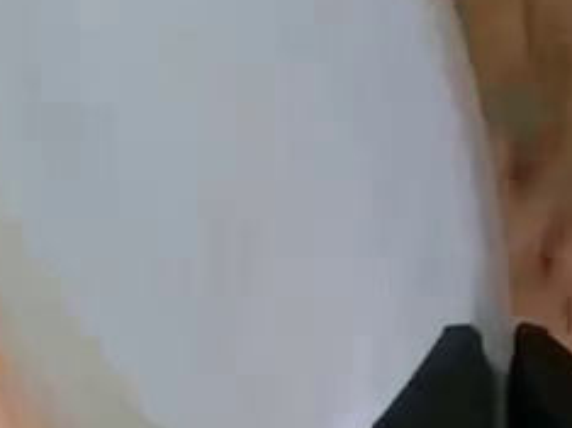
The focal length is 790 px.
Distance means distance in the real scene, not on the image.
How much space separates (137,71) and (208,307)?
0.055 meters

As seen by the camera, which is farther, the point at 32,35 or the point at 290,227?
the point at 32,35

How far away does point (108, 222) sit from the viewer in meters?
0.197

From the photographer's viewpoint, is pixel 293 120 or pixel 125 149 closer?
pixel 293 120

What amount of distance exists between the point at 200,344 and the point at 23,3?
93 millimetres

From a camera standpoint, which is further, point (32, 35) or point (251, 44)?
point (32, 35)

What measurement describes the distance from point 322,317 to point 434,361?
0.073m

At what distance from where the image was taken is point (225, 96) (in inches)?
6.69

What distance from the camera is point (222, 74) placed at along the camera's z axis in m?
0.170

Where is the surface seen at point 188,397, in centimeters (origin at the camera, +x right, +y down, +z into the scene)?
(-2.2, 4.3, 18.8)

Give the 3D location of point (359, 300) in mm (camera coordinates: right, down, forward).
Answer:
(15, 17, 154)

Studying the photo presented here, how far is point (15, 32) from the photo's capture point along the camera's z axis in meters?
0.206

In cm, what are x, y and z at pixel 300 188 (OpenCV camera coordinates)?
(0.3, -0.5, 16.1)

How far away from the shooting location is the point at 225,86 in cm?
17.0

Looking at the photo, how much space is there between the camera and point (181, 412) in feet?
0.626

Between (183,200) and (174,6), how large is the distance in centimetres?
4.2

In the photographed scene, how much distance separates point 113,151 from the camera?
0.631ft

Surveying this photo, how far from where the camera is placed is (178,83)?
0.580 feet

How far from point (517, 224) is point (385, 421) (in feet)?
0.478

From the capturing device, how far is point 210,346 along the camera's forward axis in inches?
7.16

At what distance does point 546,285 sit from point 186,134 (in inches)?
4.08
